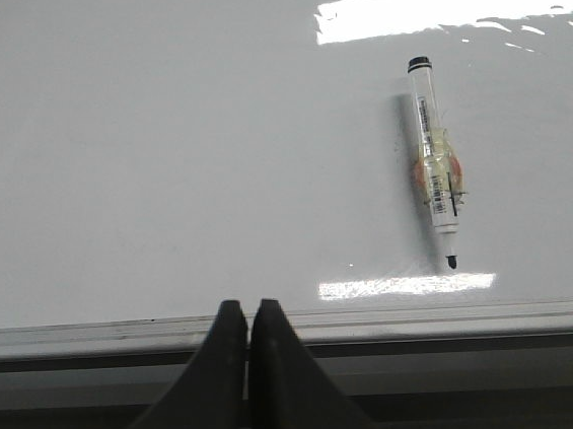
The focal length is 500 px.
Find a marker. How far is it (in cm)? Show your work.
Location: (441, 167)
Edges: (426, 57), (452, 268)
Apparent span = sqrt((452 - 426)^2 + (268 - 57)^2) = 213 px
Physical span: about 13.5 cm
Distance = focal length * physical span / apparent span = 500 * 13.5 / 213 = 31.7 cm
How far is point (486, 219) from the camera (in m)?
0.323
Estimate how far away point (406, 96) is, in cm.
35.3
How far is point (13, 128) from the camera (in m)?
0.373
